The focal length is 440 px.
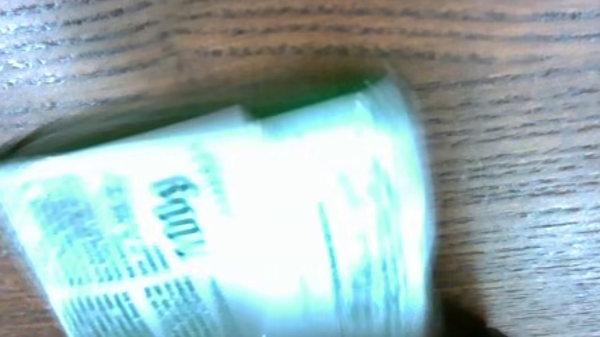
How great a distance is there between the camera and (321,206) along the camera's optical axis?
0.07m

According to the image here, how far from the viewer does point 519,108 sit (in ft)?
0.25

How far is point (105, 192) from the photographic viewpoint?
7.0 cm

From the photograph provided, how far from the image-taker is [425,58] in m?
0.07

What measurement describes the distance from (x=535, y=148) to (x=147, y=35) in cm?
7.2

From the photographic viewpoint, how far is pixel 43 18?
0.244ft

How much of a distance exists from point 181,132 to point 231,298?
2.8 centimetres

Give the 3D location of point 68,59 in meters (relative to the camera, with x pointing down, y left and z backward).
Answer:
(-0.018, 0.040, -0.077)

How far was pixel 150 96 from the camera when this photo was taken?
7.8 centimetres

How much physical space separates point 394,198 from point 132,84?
50 mm

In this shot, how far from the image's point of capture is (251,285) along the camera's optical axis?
72 mm

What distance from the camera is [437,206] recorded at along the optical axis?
85 mm

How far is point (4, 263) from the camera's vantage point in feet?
0.30

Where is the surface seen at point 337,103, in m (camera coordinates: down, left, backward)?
(-0.010, -0.006, -0.069)

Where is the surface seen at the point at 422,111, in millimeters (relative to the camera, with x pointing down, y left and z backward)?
(-10, -22, -78)

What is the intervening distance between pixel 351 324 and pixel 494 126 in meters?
0.04

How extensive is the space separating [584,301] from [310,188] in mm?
70

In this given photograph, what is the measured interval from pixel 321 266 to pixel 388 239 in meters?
0.01
